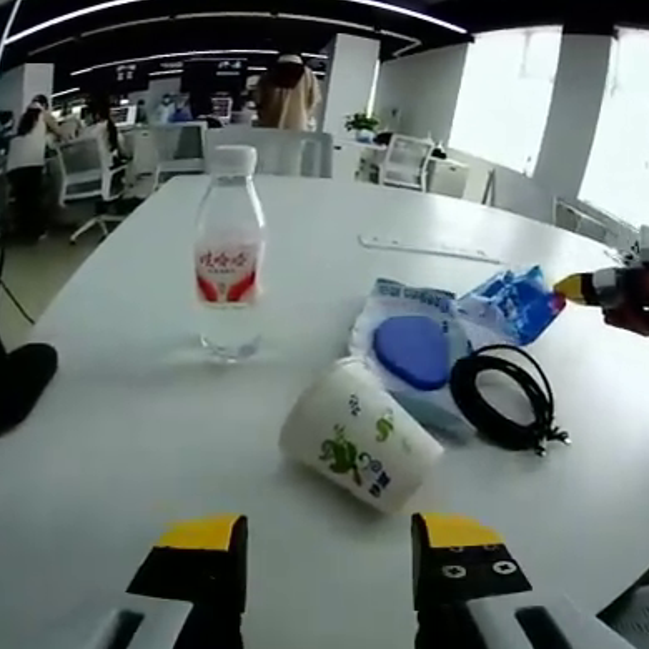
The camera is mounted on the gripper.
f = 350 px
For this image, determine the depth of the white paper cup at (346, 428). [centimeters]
18.6 cm

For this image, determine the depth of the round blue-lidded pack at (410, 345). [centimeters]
32.2 cm

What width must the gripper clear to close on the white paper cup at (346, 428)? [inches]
2.3 in

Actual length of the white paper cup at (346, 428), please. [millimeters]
81 mm

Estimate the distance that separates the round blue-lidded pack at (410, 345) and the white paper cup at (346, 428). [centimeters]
16.0 cm

